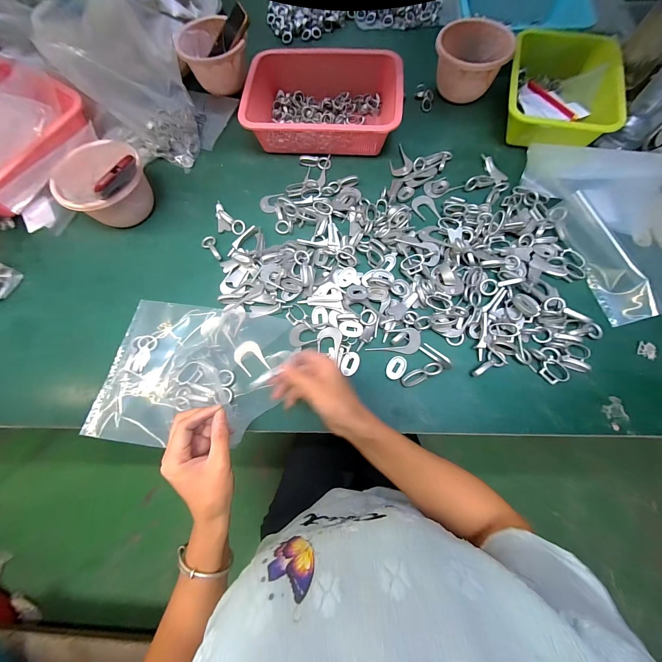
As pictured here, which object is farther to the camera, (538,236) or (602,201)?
(602,201)

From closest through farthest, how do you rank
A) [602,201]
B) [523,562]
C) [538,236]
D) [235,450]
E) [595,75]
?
[523,562], [538,236], [602,201], [595,75], [235,450]

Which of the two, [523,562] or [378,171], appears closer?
[523,562]

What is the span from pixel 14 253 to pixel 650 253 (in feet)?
3.88

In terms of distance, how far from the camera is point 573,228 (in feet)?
1.62

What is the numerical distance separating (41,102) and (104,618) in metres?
1.62

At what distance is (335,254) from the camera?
0.49m

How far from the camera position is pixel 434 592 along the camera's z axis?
0.605 feet

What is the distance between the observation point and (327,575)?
205 millimetres

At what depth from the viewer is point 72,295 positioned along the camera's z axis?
498 millimetres

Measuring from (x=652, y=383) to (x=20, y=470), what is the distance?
180.9cm

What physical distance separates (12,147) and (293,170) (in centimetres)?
48.4

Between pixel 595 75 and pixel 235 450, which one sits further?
pixel 235 450

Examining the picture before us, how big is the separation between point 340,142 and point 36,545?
1.65m

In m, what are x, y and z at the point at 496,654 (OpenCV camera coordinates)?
(0.092, 0.180, 0.156)

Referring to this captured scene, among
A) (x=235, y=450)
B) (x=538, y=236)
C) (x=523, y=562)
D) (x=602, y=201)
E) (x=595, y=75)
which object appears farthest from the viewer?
(x=235, y=450)

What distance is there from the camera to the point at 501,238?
0.49 meters

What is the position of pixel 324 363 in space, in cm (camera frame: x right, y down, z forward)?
(-0.8, 3.8, 33.7)

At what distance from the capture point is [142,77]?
0.62 meters

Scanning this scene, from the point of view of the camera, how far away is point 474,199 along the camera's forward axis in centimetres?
53.5

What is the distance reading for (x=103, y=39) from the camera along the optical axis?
0.56 metres

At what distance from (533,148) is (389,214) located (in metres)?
0.34

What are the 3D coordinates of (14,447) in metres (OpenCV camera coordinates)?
(-1.204, 0.445, 1.068)
